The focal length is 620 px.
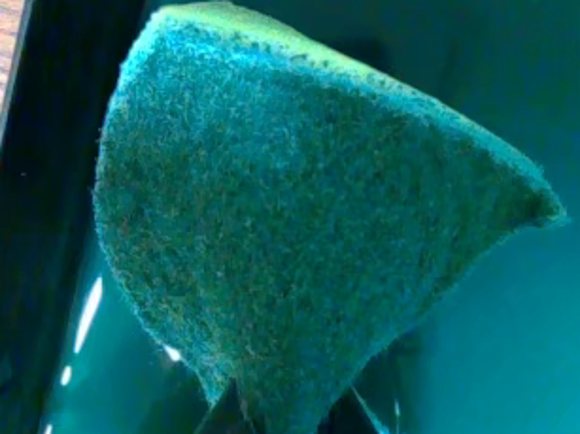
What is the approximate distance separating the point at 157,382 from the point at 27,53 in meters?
0.08

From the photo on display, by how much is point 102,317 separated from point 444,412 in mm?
81

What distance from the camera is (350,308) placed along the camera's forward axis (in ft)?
0.27

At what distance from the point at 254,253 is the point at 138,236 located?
1.8cm

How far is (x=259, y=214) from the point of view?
0.266ft

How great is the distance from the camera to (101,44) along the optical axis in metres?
0.12

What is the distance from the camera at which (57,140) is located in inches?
5.02

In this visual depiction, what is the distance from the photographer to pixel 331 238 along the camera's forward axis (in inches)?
3.18

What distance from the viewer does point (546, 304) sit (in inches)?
5.35

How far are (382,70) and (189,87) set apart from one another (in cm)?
5.7

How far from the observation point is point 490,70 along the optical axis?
126 millimetres

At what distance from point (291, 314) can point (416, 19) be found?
0.241ft

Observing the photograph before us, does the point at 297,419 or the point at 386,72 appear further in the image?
the point at 386,72

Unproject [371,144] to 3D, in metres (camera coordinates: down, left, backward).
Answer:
(-0.009, -0.010, -0.079)

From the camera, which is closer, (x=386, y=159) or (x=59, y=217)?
(x=386, y=159)

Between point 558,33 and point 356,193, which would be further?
point 558,33

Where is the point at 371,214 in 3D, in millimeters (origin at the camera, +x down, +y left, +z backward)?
(0, -11, -81)

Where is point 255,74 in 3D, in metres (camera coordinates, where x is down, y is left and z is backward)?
(-0.019, 0.004, -0.080)

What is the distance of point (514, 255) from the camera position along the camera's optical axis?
13.4 centimetres

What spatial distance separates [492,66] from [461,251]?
5.8cm

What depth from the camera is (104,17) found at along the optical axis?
124mm
